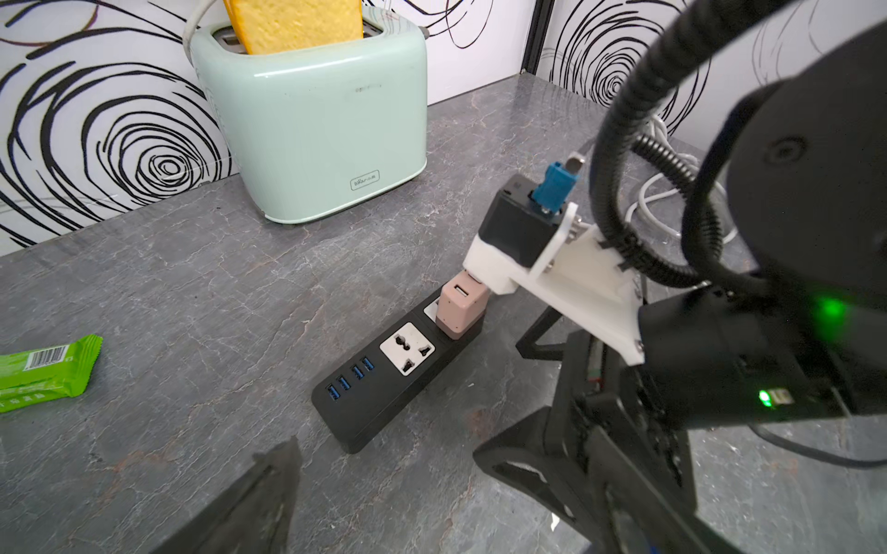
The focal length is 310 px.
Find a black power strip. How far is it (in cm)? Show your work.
Location: (365, 393)
Edges: (371, 340), (420, 391)
Size in pixels = sqrt((420 - 371)^2 + (391 - 340)^2) = 71 px
Physical size: about 5.6 cm
Distance from the camera = focal length * physical size / size in pixels = 310 * 5.6 / 71 = 24.5 cm
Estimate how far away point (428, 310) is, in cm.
27.9
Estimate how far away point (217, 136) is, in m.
0.426
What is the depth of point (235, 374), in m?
0.264
